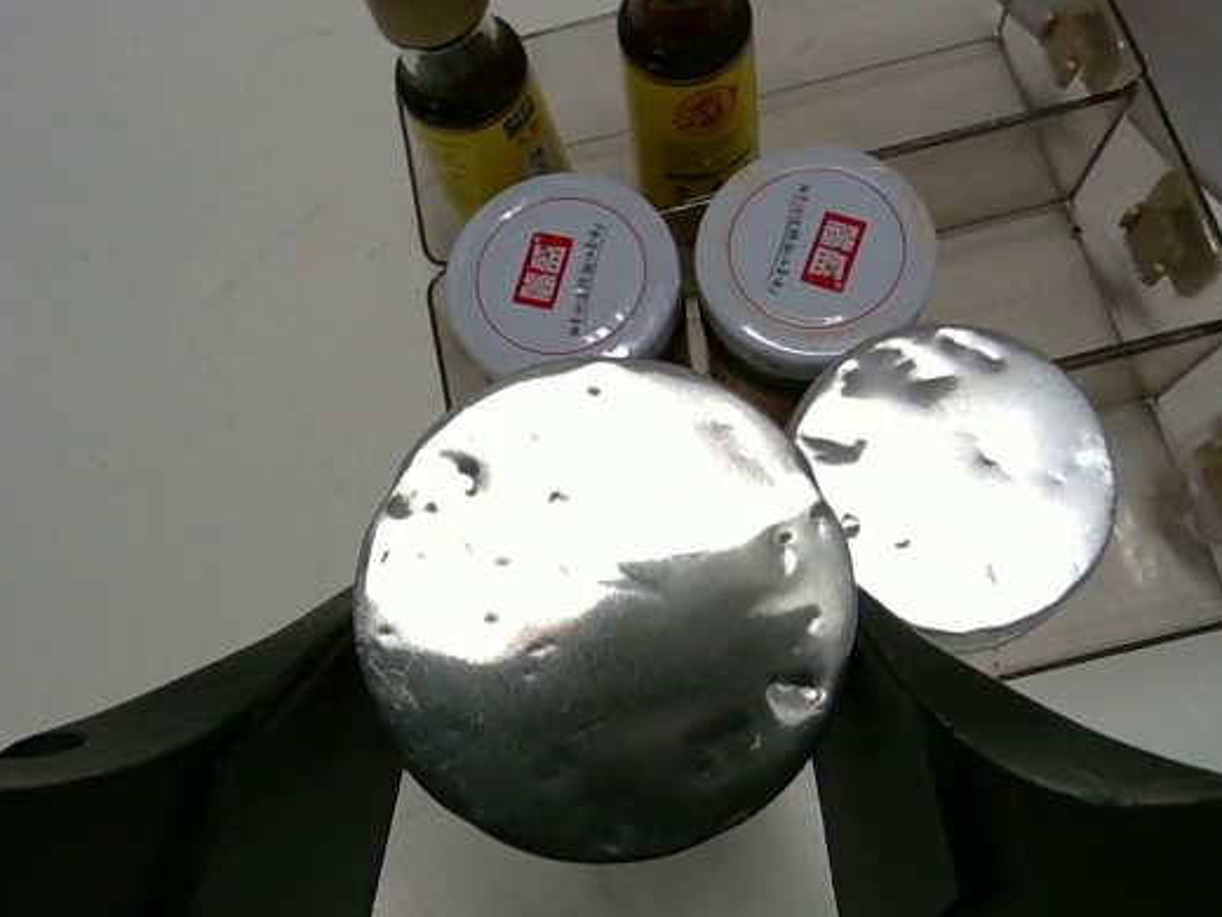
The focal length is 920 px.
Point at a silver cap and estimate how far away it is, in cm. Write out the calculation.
Location: (609, 596)
Opposite edges: (494, 387), (716, 831)
Size in the image = sqrt((716 - 494)**2 + (831 - 387)**2) = 496 px
True size ~ 5.7 cm
Distance = focal length * true size / size in the image = 920 * 5.7 / 496 = 10.6 cm
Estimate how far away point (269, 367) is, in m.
0.347
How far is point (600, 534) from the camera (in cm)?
10.4
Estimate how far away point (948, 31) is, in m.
0.356
